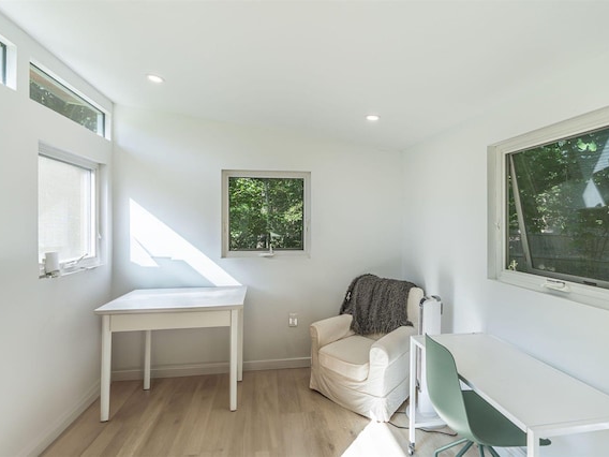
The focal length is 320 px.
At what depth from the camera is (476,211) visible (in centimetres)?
225

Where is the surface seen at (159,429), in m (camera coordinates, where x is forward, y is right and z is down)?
(2.24, -1.01, 1.41)

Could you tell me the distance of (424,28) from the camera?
53.9 inches

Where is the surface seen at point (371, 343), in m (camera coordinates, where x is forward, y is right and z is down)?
(2.70, 0.58, 0.99)

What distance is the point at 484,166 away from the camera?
7.13 feet

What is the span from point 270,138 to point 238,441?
8.30ft

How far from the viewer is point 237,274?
3.11 metres

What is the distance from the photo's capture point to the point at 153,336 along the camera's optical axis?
301cm

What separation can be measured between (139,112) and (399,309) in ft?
9.75

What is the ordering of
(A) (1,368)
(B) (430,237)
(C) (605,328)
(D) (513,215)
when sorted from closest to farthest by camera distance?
(C) (605,328) < (A) (1,368) < (D) (513,215) < (B) (430,237)

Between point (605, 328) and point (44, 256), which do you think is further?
point (44, 256)

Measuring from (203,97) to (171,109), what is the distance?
610mm

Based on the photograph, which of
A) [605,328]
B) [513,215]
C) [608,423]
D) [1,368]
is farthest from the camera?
[513,215]

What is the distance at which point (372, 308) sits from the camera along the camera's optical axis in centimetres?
286

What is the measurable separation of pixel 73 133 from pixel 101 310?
1.30 m

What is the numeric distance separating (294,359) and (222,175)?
1981mm

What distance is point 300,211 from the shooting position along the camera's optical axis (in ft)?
10.8

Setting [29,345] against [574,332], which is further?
[29,345]

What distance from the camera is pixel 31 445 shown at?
1924 millimetres

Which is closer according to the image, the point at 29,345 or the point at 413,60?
the point at 413,60

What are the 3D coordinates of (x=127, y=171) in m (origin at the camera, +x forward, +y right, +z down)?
(2.98, -1.65, -0.53)

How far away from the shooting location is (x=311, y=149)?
322 centimetres

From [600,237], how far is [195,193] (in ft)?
9.73
